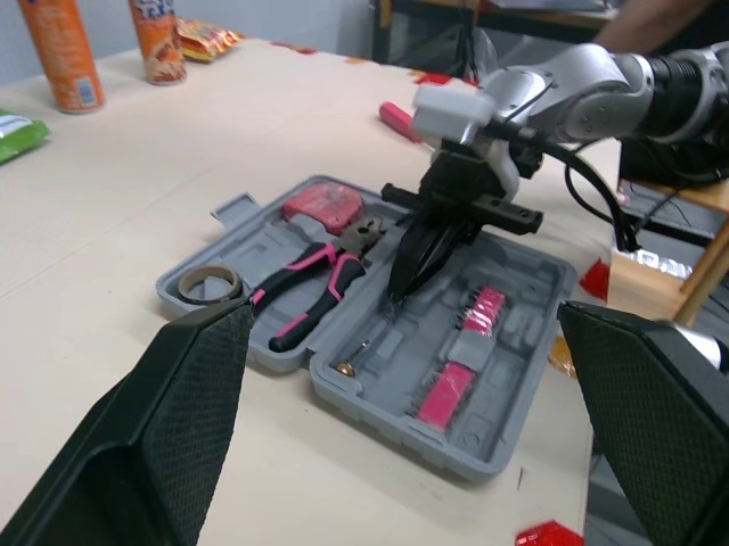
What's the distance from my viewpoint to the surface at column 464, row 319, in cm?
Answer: I'd say 31.3 cm.
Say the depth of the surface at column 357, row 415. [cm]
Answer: It's roughly 25.2 cm from the lens.
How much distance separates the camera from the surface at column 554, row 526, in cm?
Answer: Estimated at 22.6 cm.
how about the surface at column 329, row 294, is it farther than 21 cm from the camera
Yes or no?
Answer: Yes
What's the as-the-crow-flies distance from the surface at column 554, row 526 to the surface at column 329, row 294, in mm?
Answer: About 188 mm.
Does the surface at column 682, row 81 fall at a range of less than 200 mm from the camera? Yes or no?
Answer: No
